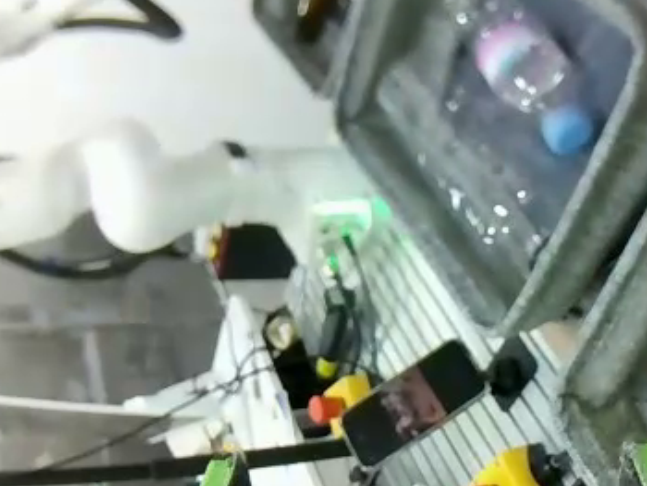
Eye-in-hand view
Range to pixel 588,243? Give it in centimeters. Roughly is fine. about 35cm
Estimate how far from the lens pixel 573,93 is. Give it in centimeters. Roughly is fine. about 43cm
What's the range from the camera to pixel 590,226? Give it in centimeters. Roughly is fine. about 34cm
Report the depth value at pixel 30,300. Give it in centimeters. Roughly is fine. about 294cm
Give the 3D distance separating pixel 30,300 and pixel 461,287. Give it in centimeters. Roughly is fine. about 291cm
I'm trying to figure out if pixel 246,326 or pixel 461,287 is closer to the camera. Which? pixel 461,287
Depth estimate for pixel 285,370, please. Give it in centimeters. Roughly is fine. about 109cm
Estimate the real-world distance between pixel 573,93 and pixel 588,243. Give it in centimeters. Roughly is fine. about 13cm
